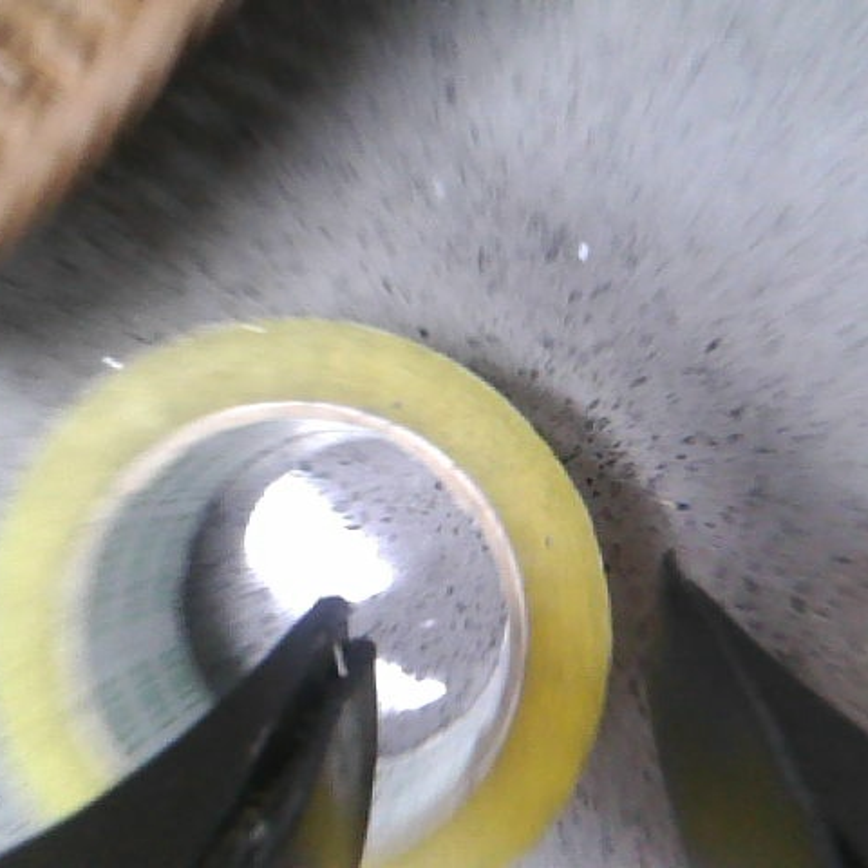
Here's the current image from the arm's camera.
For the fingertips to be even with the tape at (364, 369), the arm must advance 0.054 metres.
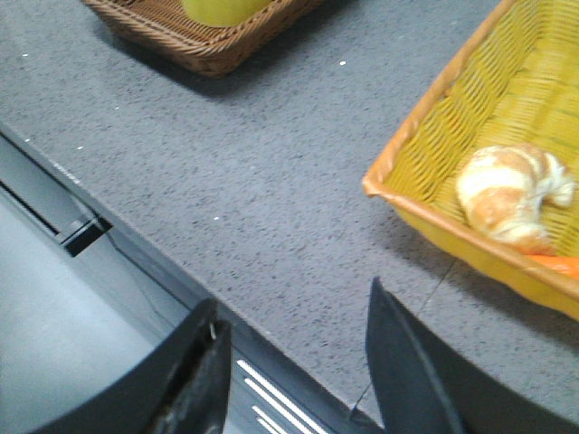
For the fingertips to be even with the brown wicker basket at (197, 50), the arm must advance 0.340 metres.
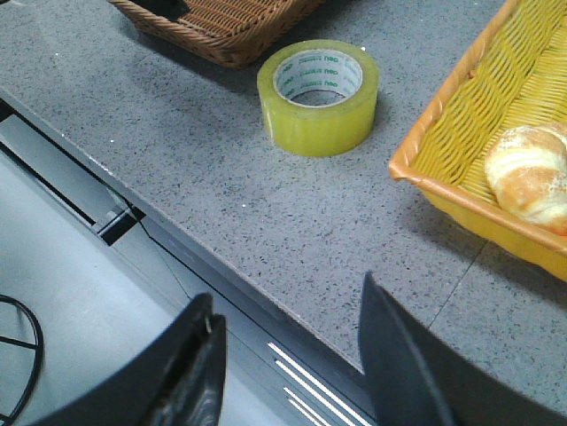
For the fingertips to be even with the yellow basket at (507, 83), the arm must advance 0.322 metres.
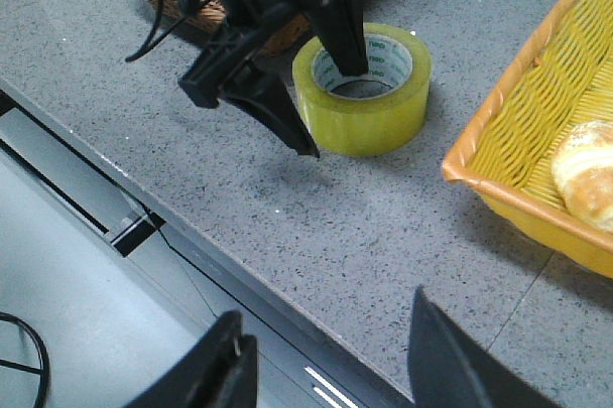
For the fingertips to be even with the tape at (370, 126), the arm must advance 0.280 metres.
